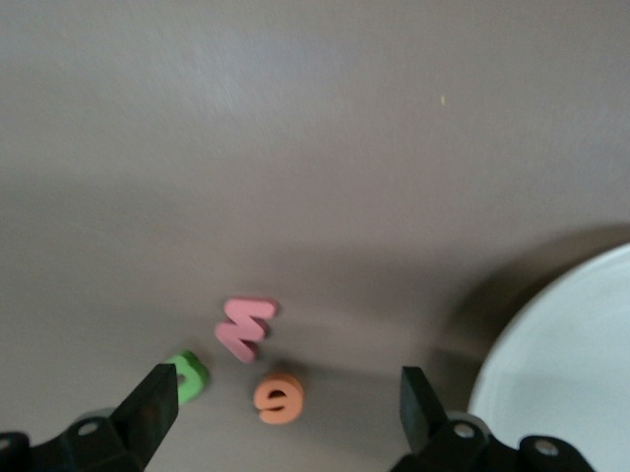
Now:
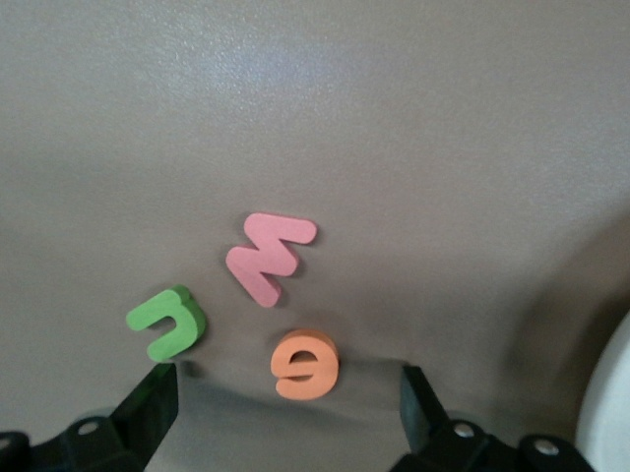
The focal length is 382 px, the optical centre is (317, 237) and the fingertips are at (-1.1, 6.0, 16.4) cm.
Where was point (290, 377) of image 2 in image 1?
[269, 409]
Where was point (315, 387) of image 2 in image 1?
[287, 415]
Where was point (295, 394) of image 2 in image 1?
[274, 420]
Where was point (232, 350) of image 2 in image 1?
[227, 394]
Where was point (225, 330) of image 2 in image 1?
[220, 382]
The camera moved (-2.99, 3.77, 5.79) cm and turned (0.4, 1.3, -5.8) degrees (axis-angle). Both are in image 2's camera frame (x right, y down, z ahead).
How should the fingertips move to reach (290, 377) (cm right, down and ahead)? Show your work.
Same point in image 1: (269, 409)
Lens distortion: small
With the camera's turn undone = (269, 409) rotated by (-0.4, -1.3, 5.8) degrees = (243, 407)
Disparity in x = 243 - 290 = -47 px
Pixels from centre = 243 - 317 = -74 px
Depth = (focal length * move right - pixels from centre * move ahead) / disparity = (382 * (-2.99) - (-74) * 5.79) / (-47) = (-1142.18 - (-428.46)) / (-47) = -713.72 / (-47) = 15.2 cm
Right of the camera = (x - centre x) * depth / focal length = (290 - 317) * 15.2 / 382 = -1.1 cm
Down from the camera = (y - centre y) * depth / focal length = (377 - 237) * 15.2 / 382 = 5.6 cm
From the fingertips = (right, down, depth) - fingertips = (-1.1, 5.6, 15.2) - (-1.1, 6.0, 16.4) = (0.0, -0.4, -1.2) cm
Between the fingers? yes
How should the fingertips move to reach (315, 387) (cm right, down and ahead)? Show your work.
Same point in image 1: (287, 415)
Lens distortion: small
With the camera's turn undone = (287, 415) rotated by (-0.4, -1.3, 5.8) degrees = (260, 414)
Disparity in x = 260 - 315 = -55 px
Pixels from centre = 260 - 317 = -57 px
Depth = (focal length * move right - pixels from centre * move ahead) / disparity = (382 * (-2.99) - (-57) * 5.79) / (-55) = (-1142.18 - (-330.03)) / (-55) = -812.15 / (-55) = 14.8 cm
Right of the camera = (x - centre x) * depth / focal length = (315 - 317) * 14.8 / 382 = -0.1 cm
Down from the camera = (y - centre y) * depth / focal length = (387 - 237) * 14.8 / 382 = 5.8 cm
From the fingertips = (right, down, depth) - fingertips = (-0.1, 5.8, 14.8) - (-1.1, 6.0, 16.4) = (1.0, -0.2, -1.6) cm
Between the fingers? yes
